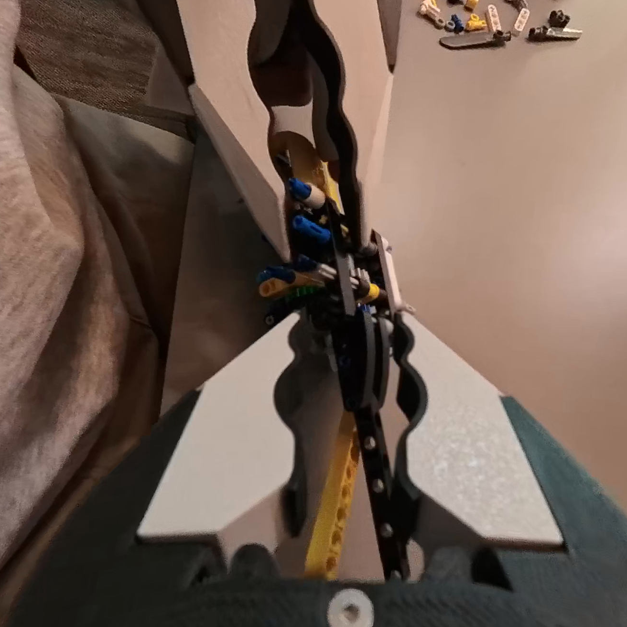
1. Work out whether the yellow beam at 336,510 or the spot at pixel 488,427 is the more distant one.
The yellow beam at 336,510 is further away.
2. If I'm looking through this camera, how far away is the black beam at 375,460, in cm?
About 13.6 cm from the camera.
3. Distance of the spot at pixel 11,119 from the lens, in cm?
Close to 16.0 cm.
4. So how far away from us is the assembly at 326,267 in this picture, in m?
About 0.150 m from the camera.
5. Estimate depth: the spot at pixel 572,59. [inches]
13.1 in or so.
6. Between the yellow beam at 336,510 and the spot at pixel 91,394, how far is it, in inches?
4.6 in or so.
